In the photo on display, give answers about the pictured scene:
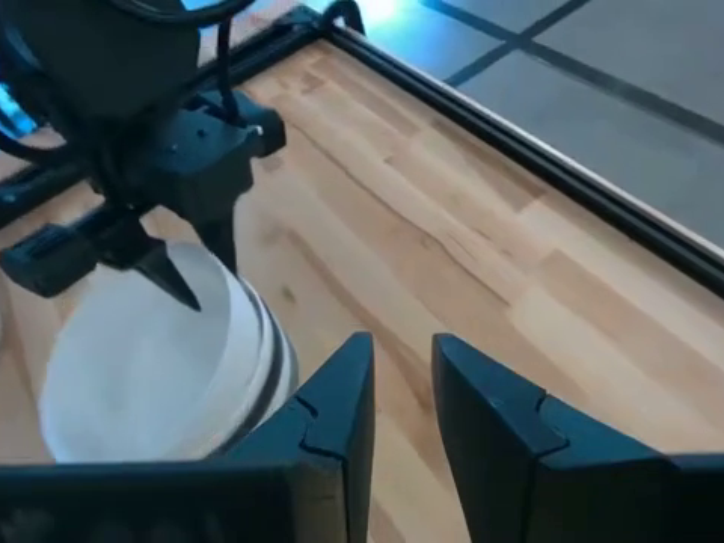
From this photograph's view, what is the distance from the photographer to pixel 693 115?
1.610 meters

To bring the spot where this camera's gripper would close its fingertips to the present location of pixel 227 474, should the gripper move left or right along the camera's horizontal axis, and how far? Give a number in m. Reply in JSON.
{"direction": "left", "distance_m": 0.021}

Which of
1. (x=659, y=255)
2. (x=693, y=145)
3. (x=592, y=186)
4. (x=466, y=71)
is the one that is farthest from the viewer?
(x=466, y=71)

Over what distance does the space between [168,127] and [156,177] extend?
27 millimetres

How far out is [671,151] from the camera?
154.2cm

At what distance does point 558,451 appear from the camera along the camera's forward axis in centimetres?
6.0

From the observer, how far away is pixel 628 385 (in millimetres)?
372

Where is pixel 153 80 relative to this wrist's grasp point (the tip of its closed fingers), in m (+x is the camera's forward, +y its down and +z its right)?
(0.105, -0.101, -0.103)

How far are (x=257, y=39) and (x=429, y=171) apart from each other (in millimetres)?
397

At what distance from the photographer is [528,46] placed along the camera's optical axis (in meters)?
2.005

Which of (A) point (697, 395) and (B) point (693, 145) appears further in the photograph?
(B) point (693, 145)

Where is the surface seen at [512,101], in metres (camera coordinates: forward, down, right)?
(1.834, -0.638, 0.563)

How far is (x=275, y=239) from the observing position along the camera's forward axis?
1.760ft

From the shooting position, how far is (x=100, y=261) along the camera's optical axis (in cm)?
26.9

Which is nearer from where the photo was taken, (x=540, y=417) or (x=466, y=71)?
(x=540, y=417)

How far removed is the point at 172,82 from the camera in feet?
0.721

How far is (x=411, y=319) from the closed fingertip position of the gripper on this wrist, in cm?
34.0

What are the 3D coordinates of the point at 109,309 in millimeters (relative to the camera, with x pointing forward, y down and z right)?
(360, 28, -185)

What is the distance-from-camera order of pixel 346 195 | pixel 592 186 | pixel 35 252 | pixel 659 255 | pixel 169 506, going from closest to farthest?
pixel 169 506, pixel 35 252, pixel 659 255, pixel 592 186, pixel 346 195

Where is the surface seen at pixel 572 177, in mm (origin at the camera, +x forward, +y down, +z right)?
(483, -94, 208)

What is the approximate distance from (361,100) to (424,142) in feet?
0.417

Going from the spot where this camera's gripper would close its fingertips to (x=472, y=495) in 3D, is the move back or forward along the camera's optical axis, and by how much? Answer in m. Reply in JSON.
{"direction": "back", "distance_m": 0.026}

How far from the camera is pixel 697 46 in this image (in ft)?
5.883

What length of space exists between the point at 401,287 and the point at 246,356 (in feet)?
0.629

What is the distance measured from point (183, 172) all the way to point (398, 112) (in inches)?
16.54

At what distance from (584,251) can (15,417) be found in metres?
0.564

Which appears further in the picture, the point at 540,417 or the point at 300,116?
the point at 300,116
